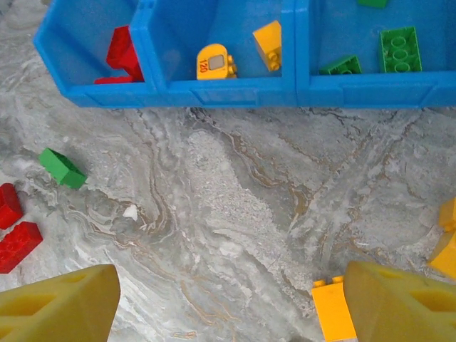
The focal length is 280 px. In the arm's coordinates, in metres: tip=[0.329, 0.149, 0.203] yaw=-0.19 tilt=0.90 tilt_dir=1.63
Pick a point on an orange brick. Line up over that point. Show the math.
Orange brick: at (331, 310)
Spot straight below the gripper: (292, 287)
Offset right in the image ~ 0.031 m
Offset up in the image ~ -0.018 m
Image right, in the arm's axes = (cos(yaw), sin(yaw)) = (cos(-0.19), sin(-0.19)) = (0.982, -0.189)
Image up, in the arm's axes = (-sin(yaw), cos(yaw)) = (0.189, 0.982)
Move = offset right * image right + offset up * image up = 0.031 * (0.982, -0.189) + (-0.018) * (0.189, 0.982) = (0.027, -0.024) m
Target = tip + move = (0.329, 0.149) + (0.027, -0.024) = (0.356, 0.125) m
Distance to move = sqrt(0.027**2 + (-0.024)**2) = 0.036 m
Lined up before moving (within 0.02 m)? 0.036 >= 0.02, so no
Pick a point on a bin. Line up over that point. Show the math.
Bin: at (235, 93)
Spot straight below the gripper: (292, 287)
Offset right in the image ~ -0.034 m
Offset up in the image ~ 0.187 m
Image right, in the arm's axes = (cos(yaw), sin(yaw)) = (cos(-0.19), sin(-0.19)) = (0.982, -0.189)
Image up, in the arm's axes = (-sin(yaw), cos(yaw)) = (0.189, 0.982)
Move = offset right * image right + offset up * image up = -0.034 * (0.982, -0.189) + 0.187 * (0.189, 0.982) = (0.002, 0.190) m
Target = tip + move = (0.329, 0.149) + (0.002, 0.190) = (0.331, 0.339) m
Distance to move = sqrt(0.002**2 + 0.190**2) = 0.190 m
Lined up before moving (within 0.02 m)? 0.190 >= 0.02, so no
